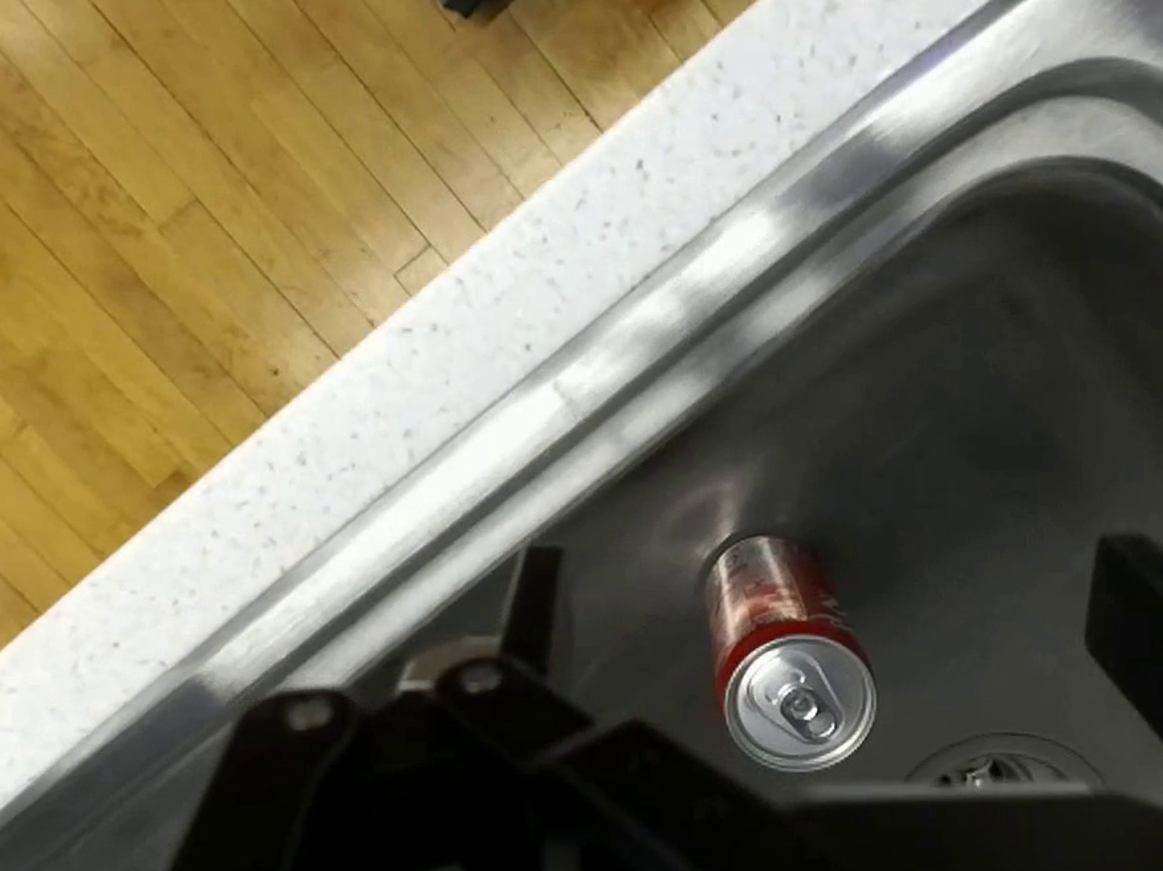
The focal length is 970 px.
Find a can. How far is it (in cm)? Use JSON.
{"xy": [795, 680], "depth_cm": 34.6}
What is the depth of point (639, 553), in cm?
44.2
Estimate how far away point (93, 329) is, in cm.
117.1
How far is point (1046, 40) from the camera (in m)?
0.266
